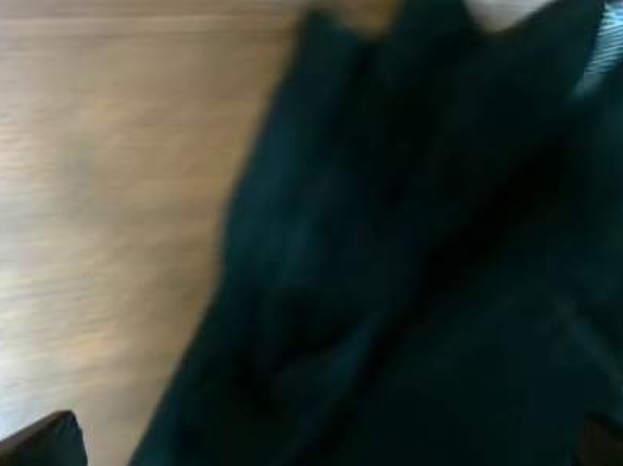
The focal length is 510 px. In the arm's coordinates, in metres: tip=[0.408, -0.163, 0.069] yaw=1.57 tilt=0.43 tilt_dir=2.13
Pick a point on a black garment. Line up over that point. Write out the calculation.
Black garment: pixel (487, 231)
Going straight down, the gripper lands at: (243, 304)
Offset right in the picture ≈ 0.096 m
Offset up in the picture ≈ 0.019 m
Picture right, in the arm's axes = (cos(yaw), sin(yaw)) = (cos(1.57), sin(1.57)) = (0.001, 1.000)
Picture up, in the arm's axes = (-sin(yaw), cos(yaw)) = (-1.000, 0.001)
Move = offset right · picture right + offset up · picture up = 0.096 · (0.001, 1.000) + 0.019 · (-1.000, 0.001) = (-0.019, 0.096) m
New position = tip + move = (0.408, -0.163) + (-0.019, 0.096) = (0.389, -0.067) m
Length of the move = √((-0.019)² + 0.096²) = 0.098 m
Lined up already (within 0.02 m)? 0.098 ≥ 0.02, so no
